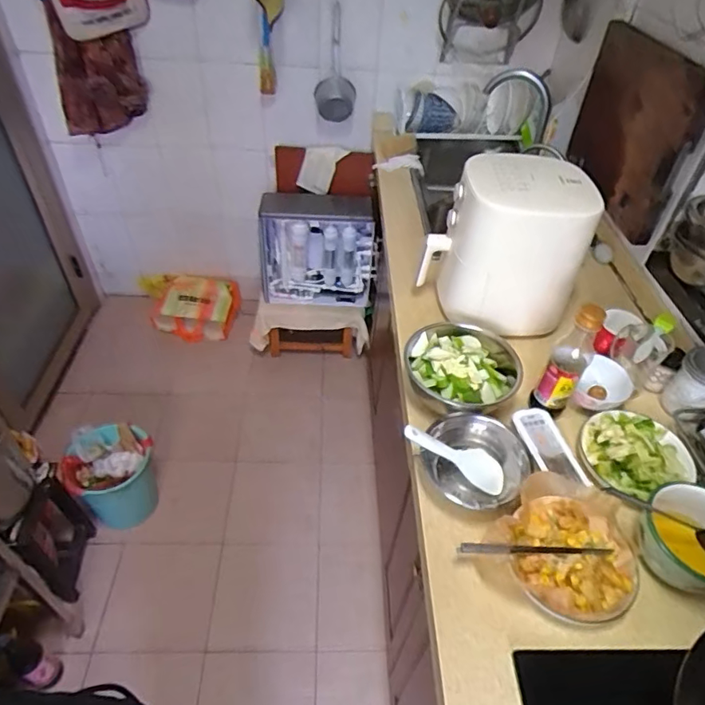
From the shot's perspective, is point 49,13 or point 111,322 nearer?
point 49,13

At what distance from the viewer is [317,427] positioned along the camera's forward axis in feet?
5.87

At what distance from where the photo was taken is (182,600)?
1.39 metres

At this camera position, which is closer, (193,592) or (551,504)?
(551,504)

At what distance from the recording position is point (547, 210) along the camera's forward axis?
903 millimetres

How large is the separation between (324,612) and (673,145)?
1354 millimetres

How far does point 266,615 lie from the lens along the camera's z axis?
1.37 m

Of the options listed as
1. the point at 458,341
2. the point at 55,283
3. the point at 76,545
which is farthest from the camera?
the point at 55,283

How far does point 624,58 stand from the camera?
4.133ft

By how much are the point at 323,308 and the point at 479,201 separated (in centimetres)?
103.0

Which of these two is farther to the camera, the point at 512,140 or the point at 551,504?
the point at 512,140

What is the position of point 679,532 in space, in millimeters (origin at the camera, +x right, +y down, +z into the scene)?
(486, 268, 758)

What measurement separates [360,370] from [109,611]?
1.12 meters

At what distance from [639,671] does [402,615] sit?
695 millimetres

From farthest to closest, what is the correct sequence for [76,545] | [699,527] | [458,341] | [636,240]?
[76,545] > [636,240] > [458,341] > [699,527]

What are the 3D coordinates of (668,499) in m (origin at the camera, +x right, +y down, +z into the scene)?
(0.461, 0.214, 0.742)

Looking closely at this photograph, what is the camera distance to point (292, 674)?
1.28 m

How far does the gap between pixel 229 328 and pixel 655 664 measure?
1.78m

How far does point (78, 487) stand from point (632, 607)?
4.207 feet

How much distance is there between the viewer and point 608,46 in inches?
50.43

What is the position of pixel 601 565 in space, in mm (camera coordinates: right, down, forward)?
(350, 299, 715)

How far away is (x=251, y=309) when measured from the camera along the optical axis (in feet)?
7.12

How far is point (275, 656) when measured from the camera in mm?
1303
